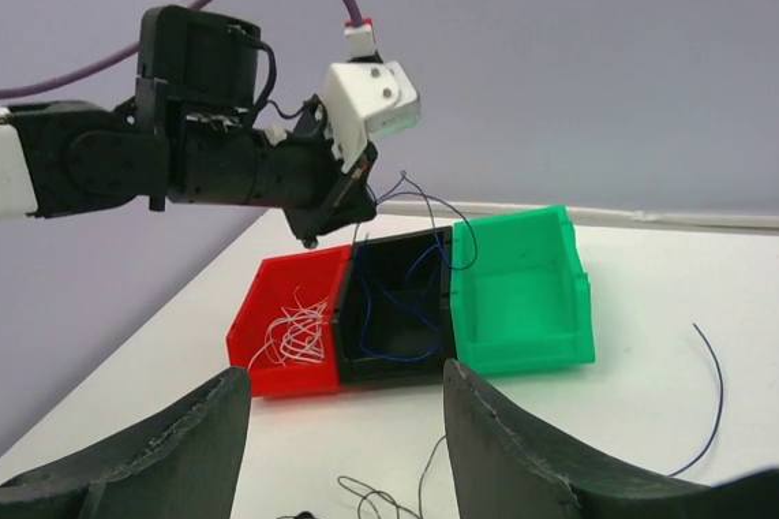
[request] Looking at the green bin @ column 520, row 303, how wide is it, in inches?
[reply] Maybe 4.6 in.
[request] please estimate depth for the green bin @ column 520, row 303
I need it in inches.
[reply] The depth is 23.0 in.
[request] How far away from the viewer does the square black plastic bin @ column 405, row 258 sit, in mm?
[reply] About 635 mm from the camera.
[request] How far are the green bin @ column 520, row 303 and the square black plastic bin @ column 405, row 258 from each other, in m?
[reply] Estimated: 0.141 m.
